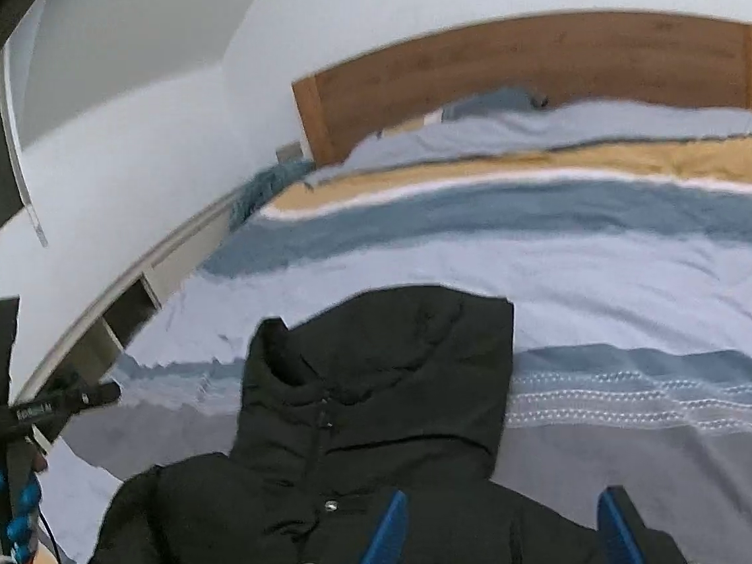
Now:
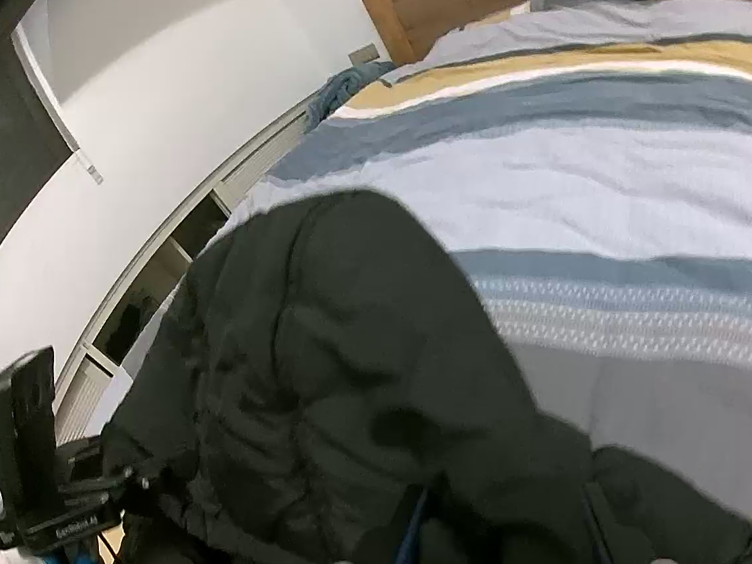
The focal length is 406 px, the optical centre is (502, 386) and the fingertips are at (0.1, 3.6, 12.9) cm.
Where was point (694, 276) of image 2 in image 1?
[557, 362]
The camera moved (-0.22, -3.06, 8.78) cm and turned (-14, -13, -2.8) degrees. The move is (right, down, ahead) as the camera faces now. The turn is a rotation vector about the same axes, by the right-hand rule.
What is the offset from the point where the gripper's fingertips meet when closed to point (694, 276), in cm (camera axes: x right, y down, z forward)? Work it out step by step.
In image 1: (557, 362)
Lens distortion: too large to triangulate
Estimated depth ~ 29.4 cm
Right of the camera ~ 15.7 cm
Down from the camera ~ -8.9 cm
From the fingertips = (right, down, depth) - fingertips = (15.7, -8.9, 29.4) - (0.1, 3.6, 12.9) = (15.6, -12.5, 16.5) cm
Is that point where the fingertips would close? no
